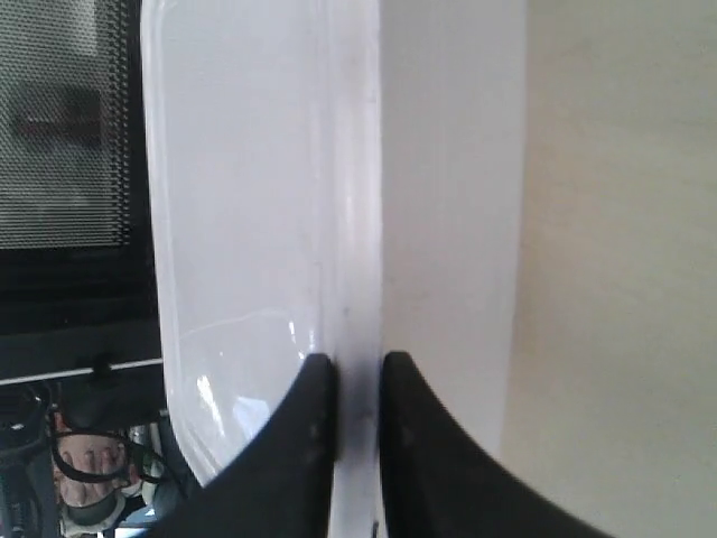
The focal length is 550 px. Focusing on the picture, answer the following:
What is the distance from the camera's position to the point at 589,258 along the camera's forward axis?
151 mm

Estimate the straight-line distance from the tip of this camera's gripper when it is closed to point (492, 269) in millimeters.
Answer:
61

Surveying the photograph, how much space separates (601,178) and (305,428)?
106 mm

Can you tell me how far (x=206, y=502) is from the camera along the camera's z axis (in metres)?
0.07

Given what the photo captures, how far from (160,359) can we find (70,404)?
15.8 cm

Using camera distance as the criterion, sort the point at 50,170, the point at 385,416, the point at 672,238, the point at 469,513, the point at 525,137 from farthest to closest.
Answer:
the point at 50,170
the point at 525,137
the point at 672,238
the point at 385,416
the point at 469,513

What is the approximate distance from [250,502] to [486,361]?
112mm

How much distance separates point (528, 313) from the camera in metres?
0.17

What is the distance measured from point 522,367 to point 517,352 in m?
0.01

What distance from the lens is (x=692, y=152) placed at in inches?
4.98

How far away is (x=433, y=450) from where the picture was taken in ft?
0.26

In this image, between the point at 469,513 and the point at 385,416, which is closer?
the point at 469,513

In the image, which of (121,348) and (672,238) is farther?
(121,348)

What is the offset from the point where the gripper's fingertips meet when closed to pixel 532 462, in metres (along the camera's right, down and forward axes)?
(0.055, 0.035, 0.052)

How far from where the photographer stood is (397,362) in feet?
0.36

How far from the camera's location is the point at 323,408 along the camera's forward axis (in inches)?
3.64

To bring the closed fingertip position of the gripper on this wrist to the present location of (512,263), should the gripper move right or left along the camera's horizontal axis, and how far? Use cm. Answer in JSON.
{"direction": "right", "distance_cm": 4.5}

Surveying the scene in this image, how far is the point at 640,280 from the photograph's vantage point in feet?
0.46

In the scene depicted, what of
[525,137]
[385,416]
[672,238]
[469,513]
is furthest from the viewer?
[525,137]

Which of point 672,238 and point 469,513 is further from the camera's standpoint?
point 672,238

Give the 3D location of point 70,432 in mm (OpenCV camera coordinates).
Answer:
(-240, 155, 466)

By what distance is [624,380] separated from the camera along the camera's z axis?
0.14 m

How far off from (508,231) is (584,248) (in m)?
0.02

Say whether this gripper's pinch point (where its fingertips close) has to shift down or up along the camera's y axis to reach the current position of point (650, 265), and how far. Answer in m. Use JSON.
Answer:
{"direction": "up", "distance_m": 0.027}

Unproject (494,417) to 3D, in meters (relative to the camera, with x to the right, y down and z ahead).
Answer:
(0.043, 0.053, 0.173)

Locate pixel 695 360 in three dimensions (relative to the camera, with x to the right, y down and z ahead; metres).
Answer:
(0.078, 0.026, 0.128)

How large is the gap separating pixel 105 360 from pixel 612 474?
27.9 cm
